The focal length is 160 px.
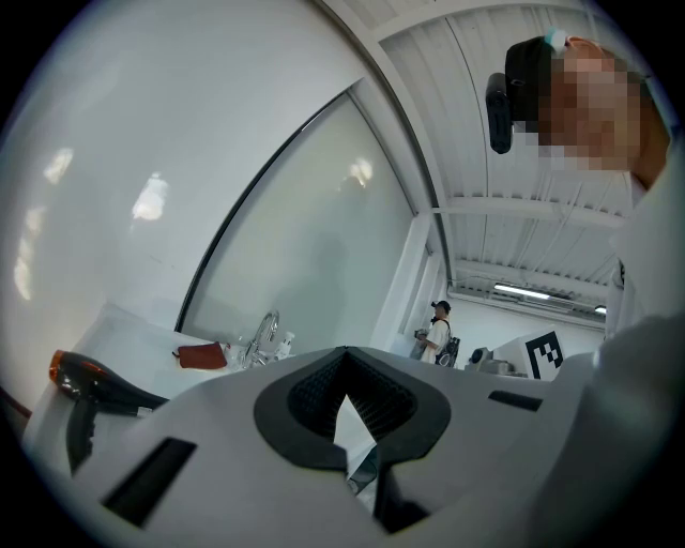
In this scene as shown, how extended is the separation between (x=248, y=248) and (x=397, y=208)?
165.1 cm

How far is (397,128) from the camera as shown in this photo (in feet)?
4.075

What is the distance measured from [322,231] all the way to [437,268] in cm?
256.9

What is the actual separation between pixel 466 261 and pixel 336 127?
3.924 meters

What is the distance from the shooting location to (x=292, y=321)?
0.945 m

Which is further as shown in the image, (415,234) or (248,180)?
(415,234)

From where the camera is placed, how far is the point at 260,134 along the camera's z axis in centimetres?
49.0

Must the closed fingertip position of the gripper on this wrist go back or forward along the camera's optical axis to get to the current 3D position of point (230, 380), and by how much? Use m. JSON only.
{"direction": "back", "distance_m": 0.052}

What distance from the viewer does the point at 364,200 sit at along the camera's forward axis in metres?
1.302

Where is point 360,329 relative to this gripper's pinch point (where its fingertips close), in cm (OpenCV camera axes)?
(15.2, 50.3, 138.8)

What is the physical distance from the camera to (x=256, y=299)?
766mm

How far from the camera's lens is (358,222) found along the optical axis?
1.274 metres

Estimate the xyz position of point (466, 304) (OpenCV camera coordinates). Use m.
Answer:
(3.494, 0.947, 3.920)

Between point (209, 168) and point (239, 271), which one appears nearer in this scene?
point (209, 168)

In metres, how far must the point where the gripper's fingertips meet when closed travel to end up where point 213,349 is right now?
0.592

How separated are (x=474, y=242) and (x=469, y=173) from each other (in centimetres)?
166.1

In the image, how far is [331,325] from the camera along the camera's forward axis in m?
1.198

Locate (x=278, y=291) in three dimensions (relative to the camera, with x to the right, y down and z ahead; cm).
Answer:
(-35.9, 11.3, 85.6)

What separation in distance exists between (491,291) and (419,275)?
3193 millimetres

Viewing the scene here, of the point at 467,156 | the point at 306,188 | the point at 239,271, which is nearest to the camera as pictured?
the point at 239,271

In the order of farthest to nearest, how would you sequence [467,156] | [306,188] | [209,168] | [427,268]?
[427,268]
[467,156]
[306,188]
[209,168]

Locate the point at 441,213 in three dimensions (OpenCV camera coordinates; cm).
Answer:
(150.7, -89.4, 218.9)

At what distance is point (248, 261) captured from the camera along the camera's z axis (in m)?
0.719

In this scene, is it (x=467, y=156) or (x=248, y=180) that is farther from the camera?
(x=467, y=156)

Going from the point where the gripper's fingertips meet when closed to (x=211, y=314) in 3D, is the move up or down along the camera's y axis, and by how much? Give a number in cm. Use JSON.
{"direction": "down", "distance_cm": 14.3}

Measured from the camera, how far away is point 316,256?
1.016 metres

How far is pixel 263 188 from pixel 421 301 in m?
2.667
